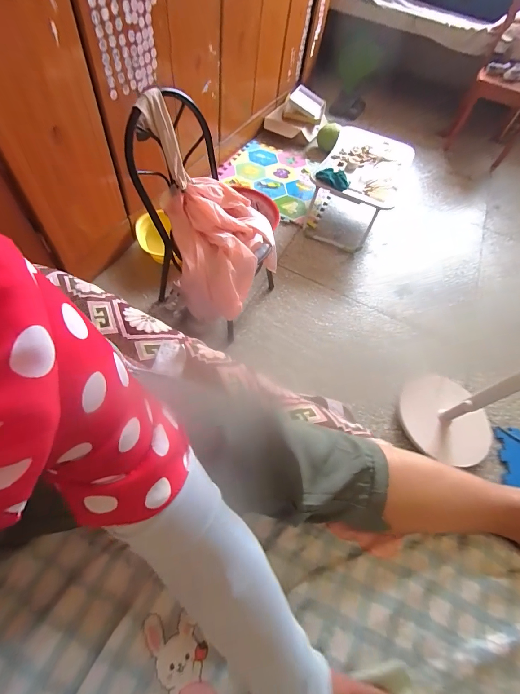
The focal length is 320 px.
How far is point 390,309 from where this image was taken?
4.267 feet

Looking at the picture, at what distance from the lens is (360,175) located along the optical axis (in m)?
1.393

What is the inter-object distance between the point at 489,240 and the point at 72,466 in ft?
6.473

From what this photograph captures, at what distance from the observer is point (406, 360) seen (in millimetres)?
1152

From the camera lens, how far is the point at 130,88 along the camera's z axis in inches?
35.26

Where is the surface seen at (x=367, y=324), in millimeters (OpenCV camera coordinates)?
(417, -106, 1248)

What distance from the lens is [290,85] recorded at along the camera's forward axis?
6.062 ft

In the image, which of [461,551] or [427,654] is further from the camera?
[461,551]

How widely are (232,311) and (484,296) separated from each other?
1137mm

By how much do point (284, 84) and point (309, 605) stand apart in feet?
7.958

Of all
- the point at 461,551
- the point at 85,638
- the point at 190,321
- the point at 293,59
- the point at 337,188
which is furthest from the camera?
the point at 293,59

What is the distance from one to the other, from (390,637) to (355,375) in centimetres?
75.3

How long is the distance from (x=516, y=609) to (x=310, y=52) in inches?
100.03

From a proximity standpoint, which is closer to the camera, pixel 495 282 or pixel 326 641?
pixel 326 641

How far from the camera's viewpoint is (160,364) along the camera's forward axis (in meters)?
0.574

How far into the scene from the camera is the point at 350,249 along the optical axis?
1451mm

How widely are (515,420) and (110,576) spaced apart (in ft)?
4.160

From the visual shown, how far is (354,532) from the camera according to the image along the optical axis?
48.4 centimetres

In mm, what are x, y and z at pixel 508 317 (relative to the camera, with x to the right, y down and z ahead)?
(1032, -143, 1332)

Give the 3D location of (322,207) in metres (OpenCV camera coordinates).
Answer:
(0.314, -0.729, 1.571)

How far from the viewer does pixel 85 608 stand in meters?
0.416

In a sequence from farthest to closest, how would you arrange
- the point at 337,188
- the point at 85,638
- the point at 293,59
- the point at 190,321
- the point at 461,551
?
the point at 293,59 → the point at 337,188 → the point at 190,321 → the point at 461,551 → the point at 85,638
